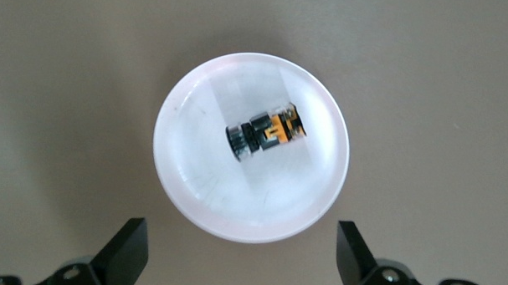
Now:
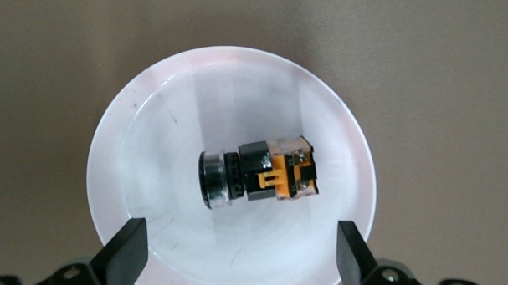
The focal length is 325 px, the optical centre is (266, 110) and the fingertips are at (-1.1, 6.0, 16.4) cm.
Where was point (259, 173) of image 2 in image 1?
[264, 129]
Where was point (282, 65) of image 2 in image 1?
[266, 59]
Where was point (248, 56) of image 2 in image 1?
[242, 58]
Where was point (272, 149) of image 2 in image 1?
[270, 113]
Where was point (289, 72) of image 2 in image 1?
[272, 62]
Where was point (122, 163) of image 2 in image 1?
[176, 150]
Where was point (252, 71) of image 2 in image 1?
[247, 67]
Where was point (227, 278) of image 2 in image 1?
[264, 213]
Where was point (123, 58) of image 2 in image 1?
[160, 79]
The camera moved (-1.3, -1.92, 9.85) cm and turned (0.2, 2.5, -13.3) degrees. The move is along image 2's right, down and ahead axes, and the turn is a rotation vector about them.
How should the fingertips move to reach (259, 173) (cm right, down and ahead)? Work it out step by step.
In image 1: (264, 129)
Lens distortion: small
Without the rotation = (264, 129) rotated by (-0.2, -2.5, 13.3) degrees = (245, 128)
Shift in y = 128 − 173 = -45 px
Pixels from centre = 128 − 110 = 18 px
Depth = (focal length × move down − pixels from centre × move ahead) ÷ shift = (325 × (-1.92) − 18 × 9.85) ÷ (-45) = (-624 − 177.3) ÷ (-45) = -801.3 ÷ (-45) = 17.8 cm
Right of the camera = (x − centre x) × depth ÷ focal length = (259 − 266) × 17.8 ÷ 325 = -0.4 cm
Down from the camera = (y − centre y) × depth ÷ focal length = (173 − 110) × 17.8 ÷ 325 = 3.5 cm
Offset = (right, down, depth) − fingertips = (-0.4, 3.5, 17.8) − (-1.1, 6.0, 16.4) = (0.7, -2.5, 1.4) cm
If I closed now, would that point be between the fingertips? no
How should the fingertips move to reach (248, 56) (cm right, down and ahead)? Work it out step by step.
In image 1: (242, 58)
Lens distortion: small
Without the rotation = (242, 58) rotated by (-0.2, -2.5, 13.3) degrees = (240, 53)
Shift in x = 240 − 248 = -8 px, too small to triangulate
Depth ≈ 19.8 cm
Right of the camera = (x − centre x) × depth ÷ focal length = (248 − 266) × 19.8 ÷ 325 = -1.1 cm
Down from the camera = (y − centre y) × depth ÷ focal length = (56 − 110) × 19.8 ÷ 325 = -3.3 cm
Offset = (right, down, depth) − fingertips = (-1.1, -3.3, 19.8) − (-1.1, 6.0, 16.4) = (0.0, -9.3, 3.4) cm
If I closed now, would that point be between the fingertips? no
